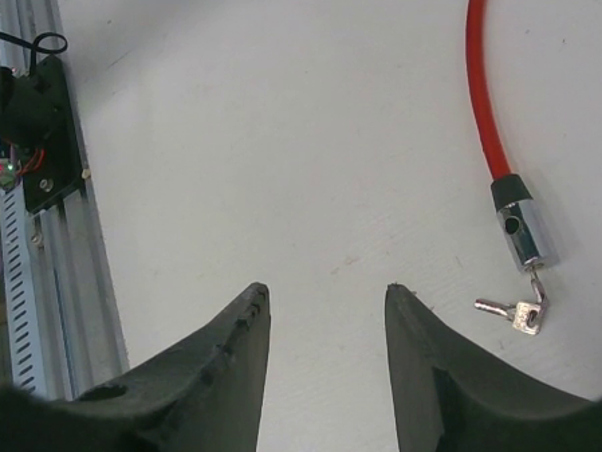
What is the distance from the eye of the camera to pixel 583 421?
39mm

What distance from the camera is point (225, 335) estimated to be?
0.101 m

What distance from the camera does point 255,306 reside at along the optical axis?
12.2 centimetres

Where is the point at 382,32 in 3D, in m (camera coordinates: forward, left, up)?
(0.432, -0.068, 0.161)

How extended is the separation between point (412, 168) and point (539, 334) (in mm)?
144

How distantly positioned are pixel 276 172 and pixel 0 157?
37.1cm

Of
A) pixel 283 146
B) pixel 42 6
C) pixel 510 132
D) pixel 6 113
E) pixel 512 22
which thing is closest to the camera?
pixel 510 132

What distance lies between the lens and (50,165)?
1.814 ft

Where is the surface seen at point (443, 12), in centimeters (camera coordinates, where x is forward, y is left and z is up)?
(41.2, -11.4, 17.1)

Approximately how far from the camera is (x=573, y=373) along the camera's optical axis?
287mm

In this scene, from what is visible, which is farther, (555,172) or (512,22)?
(512,22)

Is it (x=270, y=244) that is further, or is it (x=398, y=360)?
(x=270, y=244)

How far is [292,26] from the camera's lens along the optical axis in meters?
0.479

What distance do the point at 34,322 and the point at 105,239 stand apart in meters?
0.104

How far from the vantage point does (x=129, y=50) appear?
1.882 ft

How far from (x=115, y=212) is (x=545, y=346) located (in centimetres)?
38.2

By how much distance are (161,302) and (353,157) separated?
196 mm

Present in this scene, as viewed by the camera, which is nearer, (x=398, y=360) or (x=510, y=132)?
(x=398, y=360)

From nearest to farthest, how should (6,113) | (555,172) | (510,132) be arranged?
(555,172), (510,132), (6,113)

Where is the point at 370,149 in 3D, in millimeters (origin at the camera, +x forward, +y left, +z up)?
(398, -54, 58)

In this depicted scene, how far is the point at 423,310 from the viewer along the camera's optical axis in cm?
11.6

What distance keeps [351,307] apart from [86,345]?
247 mm

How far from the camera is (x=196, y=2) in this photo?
21.77 inches
